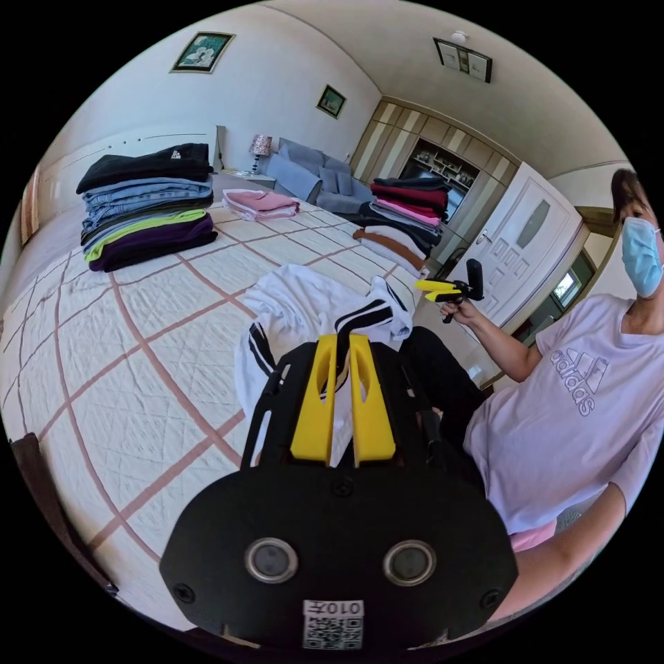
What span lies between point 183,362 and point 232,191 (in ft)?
2.94

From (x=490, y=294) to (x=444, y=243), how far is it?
2.12 metres

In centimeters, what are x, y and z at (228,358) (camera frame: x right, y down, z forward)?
(-17.6, 3.3, 29.5)

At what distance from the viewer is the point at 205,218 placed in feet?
1.52

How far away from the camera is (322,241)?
76.8cm

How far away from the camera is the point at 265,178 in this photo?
6.111 feet

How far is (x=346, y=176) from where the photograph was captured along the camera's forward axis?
2978mm

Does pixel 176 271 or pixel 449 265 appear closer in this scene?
pixel 176 271

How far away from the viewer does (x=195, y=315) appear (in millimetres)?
322

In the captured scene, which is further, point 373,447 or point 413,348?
point 413,348

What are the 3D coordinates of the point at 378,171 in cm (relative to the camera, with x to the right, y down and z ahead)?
(96.5, -361.9, 318.8)

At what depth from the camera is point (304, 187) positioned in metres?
1.84

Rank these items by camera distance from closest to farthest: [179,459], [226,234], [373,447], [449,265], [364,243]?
[373,447] < [179,459] < [226,234] < [364,243] < [449,265]

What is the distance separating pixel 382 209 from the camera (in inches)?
30.18

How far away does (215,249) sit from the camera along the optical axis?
48.8cm

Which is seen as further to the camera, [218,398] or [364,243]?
[364,243]

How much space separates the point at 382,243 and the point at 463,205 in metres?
3.86

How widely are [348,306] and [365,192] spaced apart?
12.874ft

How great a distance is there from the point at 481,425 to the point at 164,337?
2.478 ft

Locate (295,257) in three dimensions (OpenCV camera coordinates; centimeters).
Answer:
(-12.6, -26.5, 59.4)

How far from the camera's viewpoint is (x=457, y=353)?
6.574 ft

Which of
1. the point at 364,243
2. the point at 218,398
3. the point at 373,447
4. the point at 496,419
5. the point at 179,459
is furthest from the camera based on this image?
the point at 364,243

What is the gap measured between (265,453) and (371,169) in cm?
495.7
